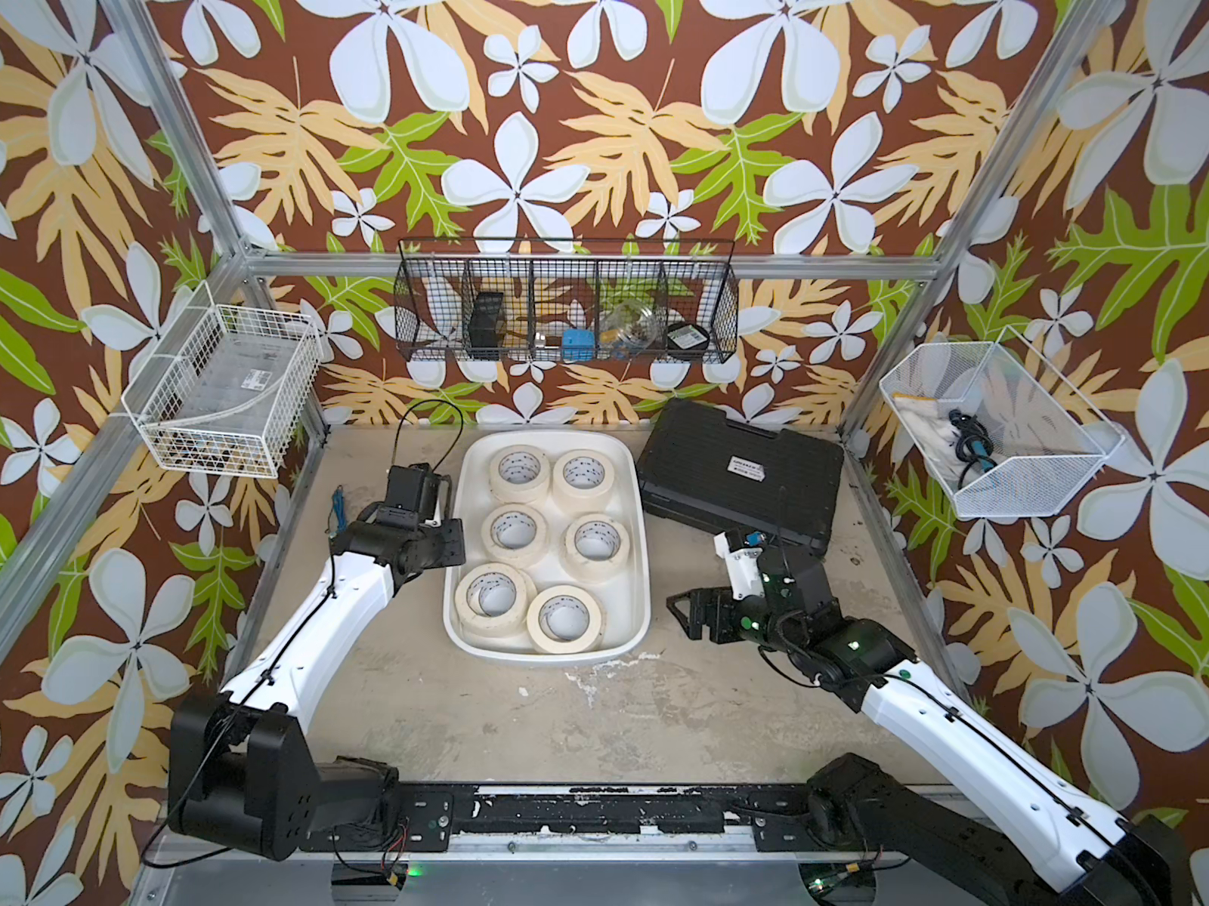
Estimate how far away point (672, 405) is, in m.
1.20
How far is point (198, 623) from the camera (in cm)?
85.2
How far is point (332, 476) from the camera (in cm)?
116.7
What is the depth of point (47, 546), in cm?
55.6
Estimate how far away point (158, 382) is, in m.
0.72
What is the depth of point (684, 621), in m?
0.73
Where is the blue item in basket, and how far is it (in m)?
(579, 344), 0.969 m
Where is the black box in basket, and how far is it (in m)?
(486, 311), 1.018 m
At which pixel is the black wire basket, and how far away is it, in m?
(477, 310), 1.015 m
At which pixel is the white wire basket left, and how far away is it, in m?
(220, 383), 0.792 m
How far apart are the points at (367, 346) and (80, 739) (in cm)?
76.2
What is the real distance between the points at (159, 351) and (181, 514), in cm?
23.3
